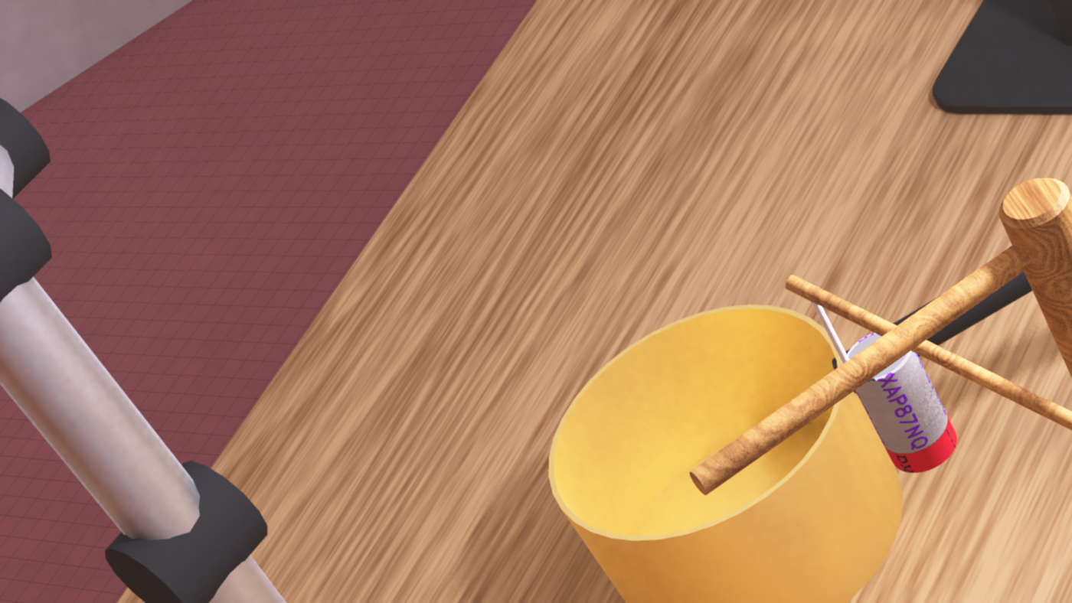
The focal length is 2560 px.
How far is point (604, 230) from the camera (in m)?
1.688
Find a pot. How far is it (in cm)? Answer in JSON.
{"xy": [694, 415], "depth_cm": 145.7}
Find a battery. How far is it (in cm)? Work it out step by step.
Pixel: (906, 413)
Edge pixels: (877, 432), (939, 400)
Span in the image = √((939 - 877)² + (432 - 400)²) = 70 px
Physical span ≈ 2.5 cm
Depth = focal length · physical span / span in the image = 2560 · 2.5 / 70 = 91.4 cm
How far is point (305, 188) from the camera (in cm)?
368.2
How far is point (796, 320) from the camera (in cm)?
138.2
